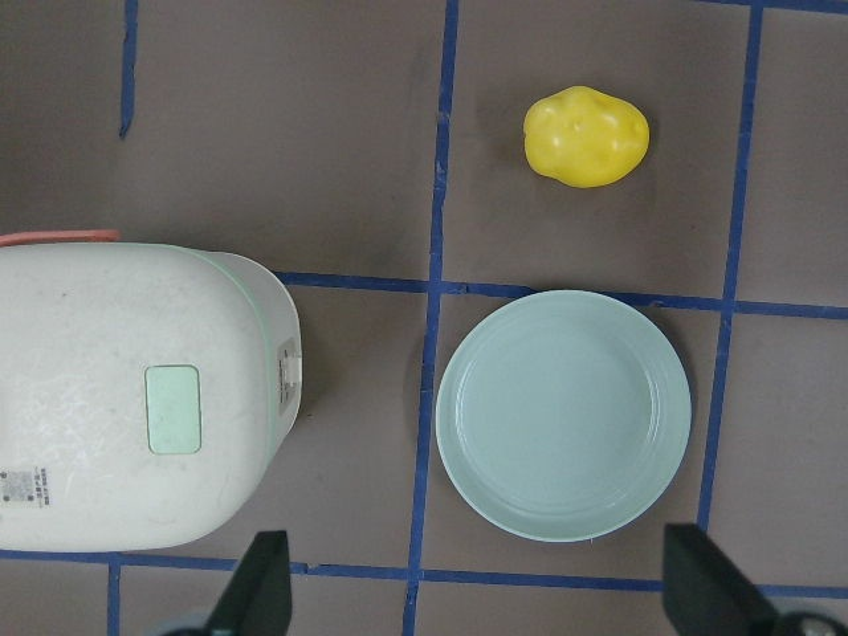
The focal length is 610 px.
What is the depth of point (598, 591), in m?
0.518
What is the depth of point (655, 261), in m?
0.495
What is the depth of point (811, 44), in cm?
48.3
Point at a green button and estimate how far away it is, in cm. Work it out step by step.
Position in the image: (172, 384)
Edges: (172, 365), (175, 453)
Span in the image = √((175 − 172)² + (453 − 365)²) = 88 px
True span ≈ 4.4 cm
Depth = focal length × true span ÷ span in the image = 610 × 4.4 ÷ 88 = 30.5 cm
